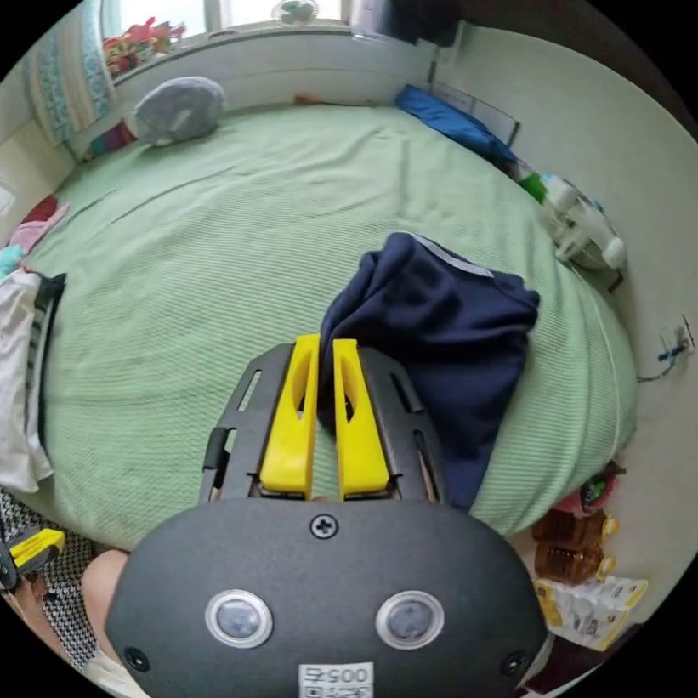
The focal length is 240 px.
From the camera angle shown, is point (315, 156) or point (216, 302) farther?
point (315, 156)

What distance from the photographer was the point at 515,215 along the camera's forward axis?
0.424 metres

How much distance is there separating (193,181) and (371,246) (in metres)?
0.499

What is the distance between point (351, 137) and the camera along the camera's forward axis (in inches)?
21.11

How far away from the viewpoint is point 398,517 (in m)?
0.047

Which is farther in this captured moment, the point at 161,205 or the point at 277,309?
the point at 161,205

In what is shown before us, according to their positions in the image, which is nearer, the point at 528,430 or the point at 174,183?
the point at 528,430

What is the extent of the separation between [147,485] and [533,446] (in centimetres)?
47.5

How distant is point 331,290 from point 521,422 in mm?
299

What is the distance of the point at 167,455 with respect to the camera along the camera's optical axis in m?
0.201

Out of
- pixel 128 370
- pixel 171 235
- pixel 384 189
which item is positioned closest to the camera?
pixel 128 370

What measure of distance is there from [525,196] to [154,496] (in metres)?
1.017

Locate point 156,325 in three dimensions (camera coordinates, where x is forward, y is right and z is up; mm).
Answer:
(256, -263, 32)

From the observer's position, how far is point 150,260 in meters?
0.301

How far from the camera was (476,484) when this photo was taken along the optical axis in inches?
8.44

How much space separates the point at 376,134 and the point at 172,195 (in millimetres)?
623

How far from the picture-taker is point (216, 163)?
0.464m

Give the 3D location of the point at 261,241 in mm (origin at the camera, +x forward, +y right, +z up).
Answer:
(323, -132, 164)

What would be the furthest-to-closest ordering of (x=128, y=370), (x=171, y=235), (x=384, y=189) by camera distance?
(x=384, y=189) → (x=171, y=235) → (x=128, y=370)

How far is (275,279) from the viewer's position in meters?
0.292

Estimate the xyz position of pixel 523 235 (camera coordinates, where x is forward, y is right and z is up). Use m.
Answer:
(0.389, 0.371, 0.234)

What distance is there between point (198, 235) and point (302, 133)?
541 millimetres

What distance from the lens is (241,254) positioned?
310 millimetres
